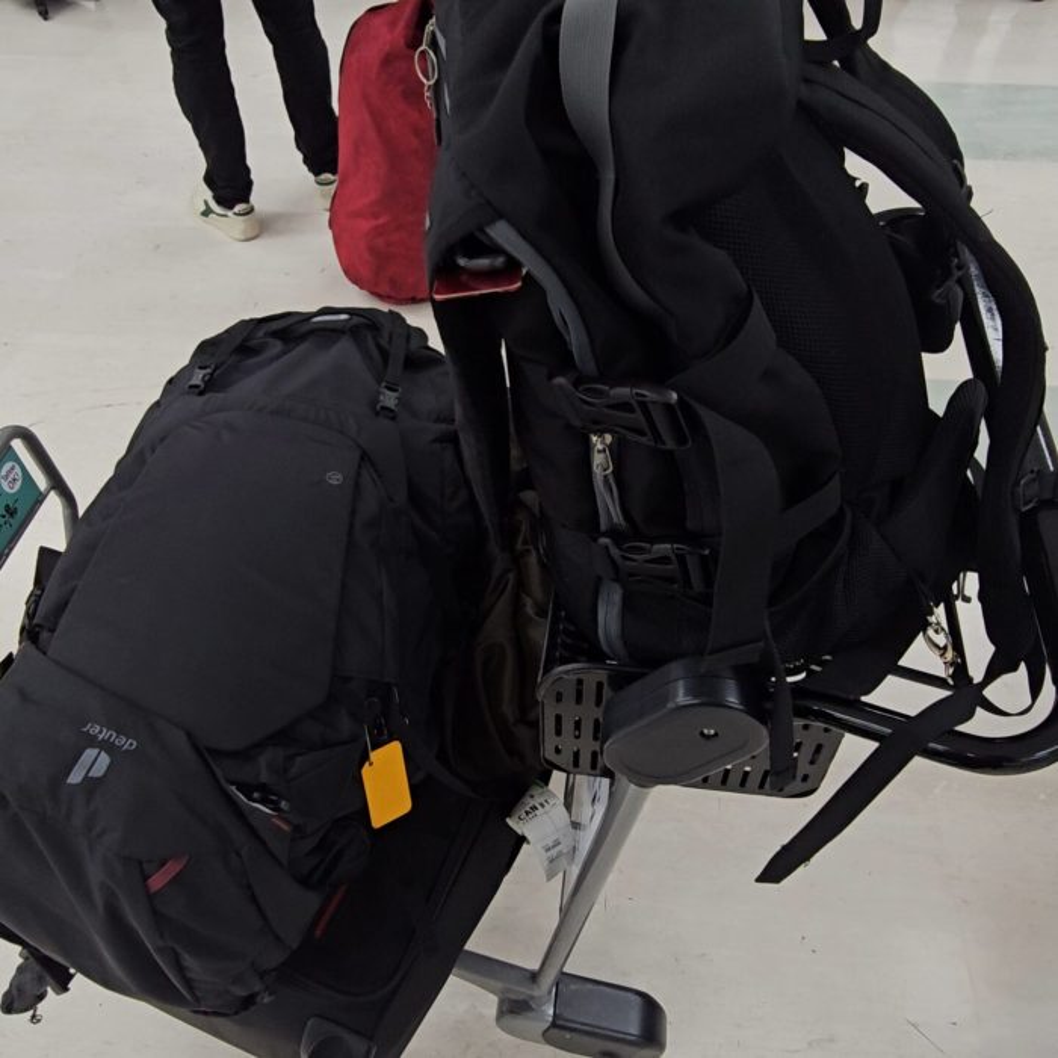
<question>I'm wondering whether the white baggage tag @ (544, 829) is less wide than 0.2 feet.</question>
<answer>yes</answer>
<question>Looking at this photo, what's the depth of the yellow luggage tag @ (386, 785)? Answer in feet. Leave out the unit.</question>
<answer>4.5</answer>
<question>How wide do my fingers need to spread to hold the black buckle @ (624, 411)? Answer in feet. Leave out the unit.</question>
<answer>0.1</answer>
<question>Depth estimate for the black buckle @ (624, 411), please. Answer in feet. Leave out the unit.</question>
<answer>3.2</answer>
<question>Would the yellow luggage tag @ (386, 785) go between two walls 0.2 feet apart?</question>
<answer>yes</answer>
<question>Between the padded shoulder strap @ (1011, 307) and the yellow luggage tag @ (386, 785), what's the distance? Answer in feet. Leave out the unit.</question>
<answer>2.3</answer>
